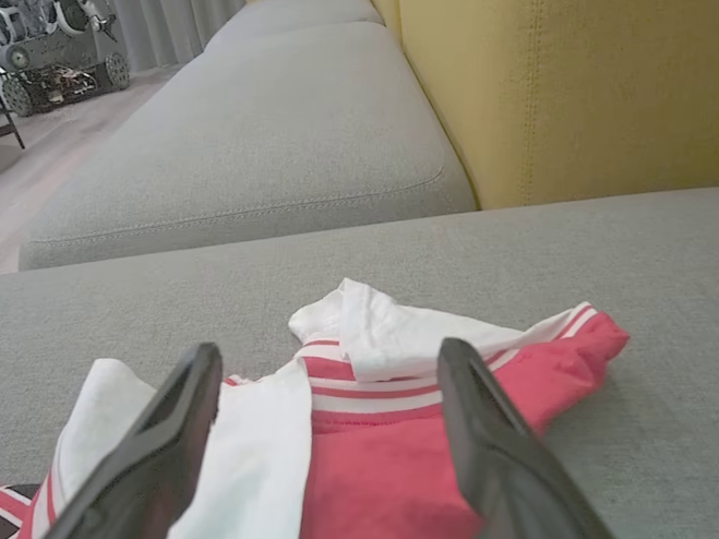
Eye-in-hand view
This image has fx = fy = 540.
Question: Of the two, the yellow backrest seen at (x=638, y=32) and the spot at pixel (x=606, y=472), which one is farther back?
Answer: The yellow backrest seen at (x=638, y=32).

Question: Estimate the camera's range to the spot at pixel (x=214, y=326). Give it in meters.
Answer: 0.324 m.

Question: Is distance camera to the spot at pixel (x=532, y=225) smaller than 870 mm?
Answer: Yep.

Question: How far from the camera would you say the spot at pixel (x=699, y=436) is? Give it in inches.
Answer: 8.8 in.

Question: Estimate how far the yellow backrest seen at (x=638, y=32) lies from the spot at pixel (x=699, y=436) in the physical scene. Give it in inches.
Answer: 14.2 in.

